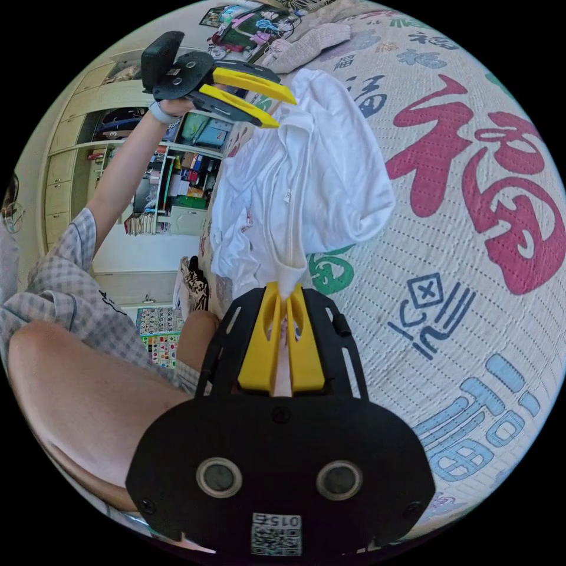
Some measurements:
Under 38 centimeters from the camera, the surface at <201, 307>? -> no
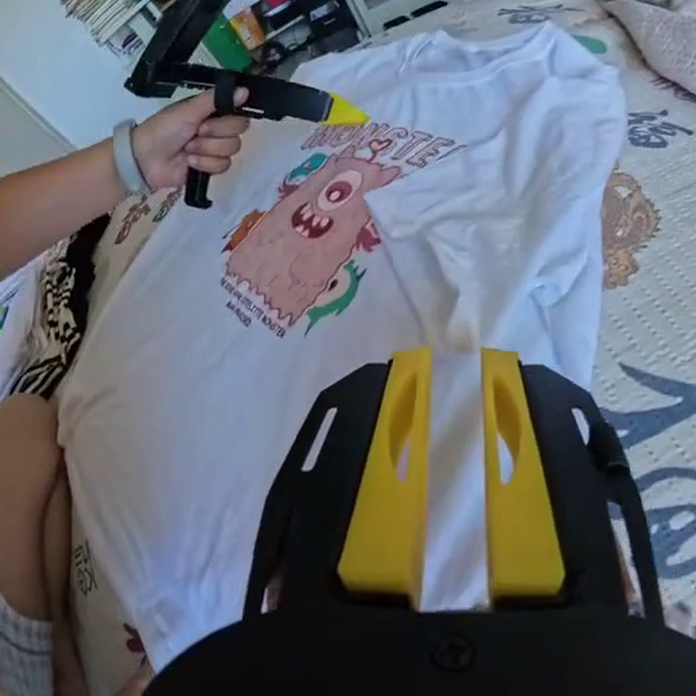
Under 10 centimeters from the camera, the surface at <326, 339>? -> no
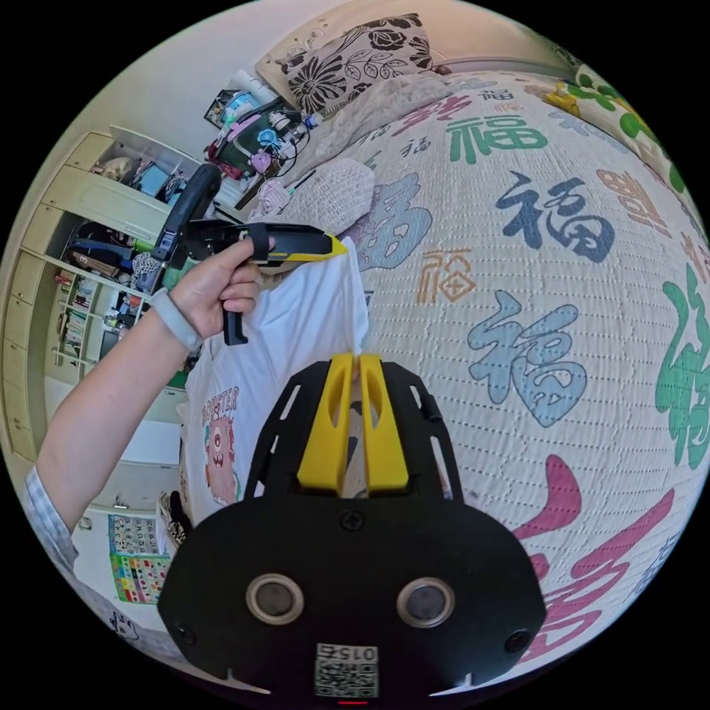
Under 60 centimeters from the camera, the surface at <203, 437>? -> yes
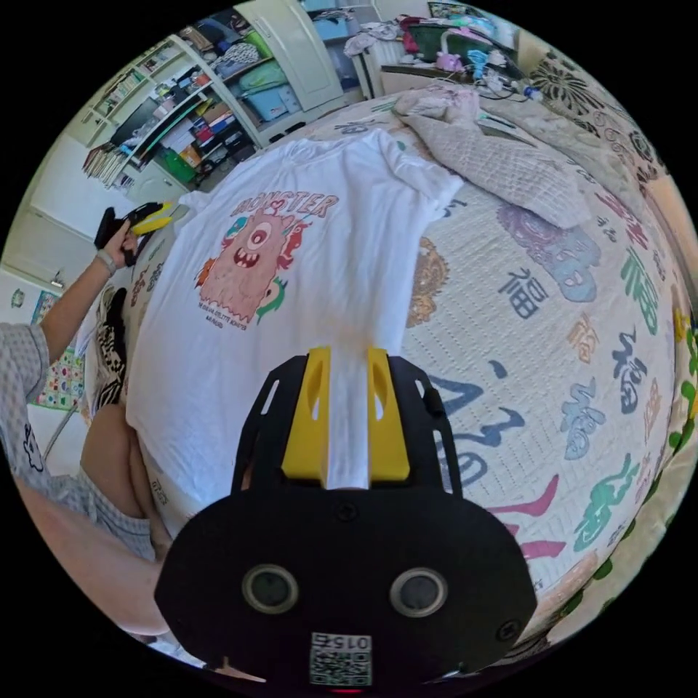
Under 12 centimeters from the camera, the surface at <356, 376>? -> no
